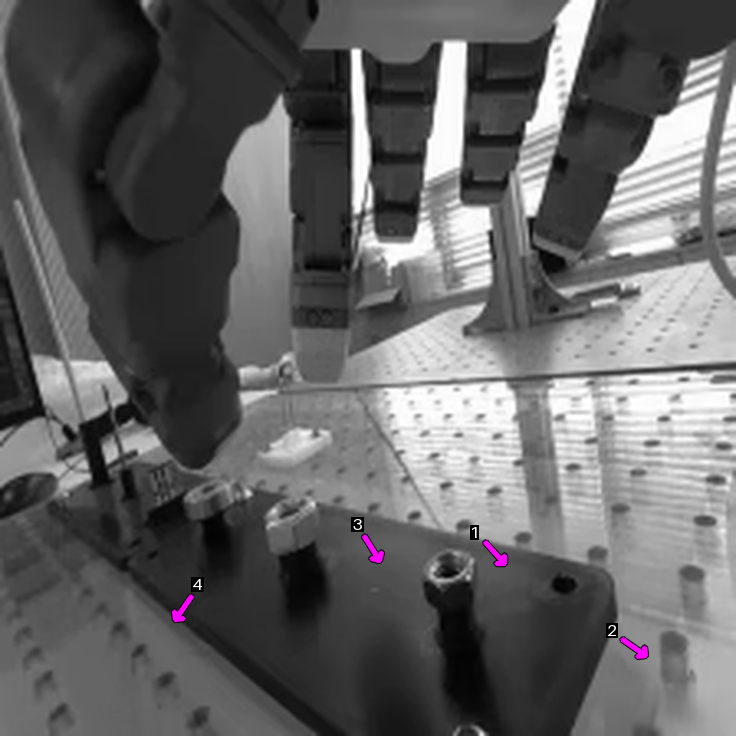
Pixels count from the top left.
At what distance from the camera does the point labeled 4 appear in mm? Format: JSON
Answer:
{"answer_mm": 170}
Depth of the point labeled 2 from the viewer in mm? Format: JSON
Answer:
{"answer_mm": 104}
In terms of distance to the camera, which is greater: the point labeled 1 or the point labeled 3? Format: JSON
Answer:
{"answer": "point labeled 3"}
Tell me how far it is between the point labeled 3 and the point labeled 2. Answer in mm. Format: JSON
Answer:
{"answer_mm": 80}
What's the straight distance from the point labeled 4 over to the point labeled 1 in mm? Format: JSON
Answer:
{"answer_mm": 123}
